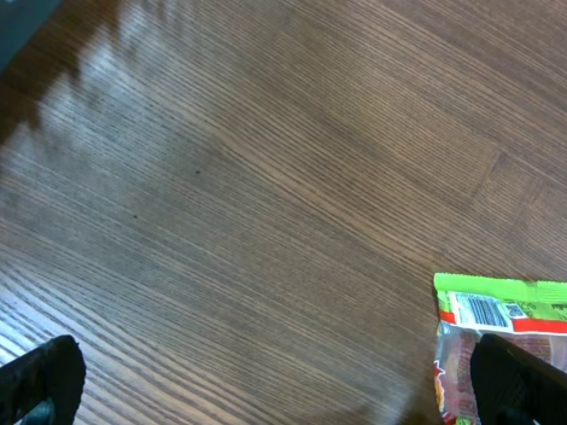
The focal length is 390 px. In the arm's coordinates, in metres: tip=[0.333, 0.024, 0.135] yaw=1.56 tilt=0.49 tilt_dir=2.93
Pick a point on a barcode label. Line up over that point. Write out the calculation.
Barcode label: pixel (480, 313)
Where the gripper would land: (252, 279)
Gap right in the picture ≈ 0.149 m
Gap up in the picture ≈ -0.022 m
Picture right, in the arm's axes = (cos(yaw), sin(yaw)) = (cos(1.56), sin(1.56)) = (0.011, 1.000)
Picture up, in the arm's axes = (-sin(yaw), cos(yaw)) = (-1.000, 0.011)
Move = gap right × picture right + gap up × picture up = 0.149 × (0.011, 1.000) + (-0.022) × (-1.000, 0.011) = (0.024, 0.149) m
Target = tip + move = (0.333, 0.024) + (0.024, 0.149) = (0.357, 0.173) m
Distance to move = √(0.024² + 0.149²) = 0.151 m
Lined up already (within 0.02 m)? 0.151 ≥ 0.02, so no
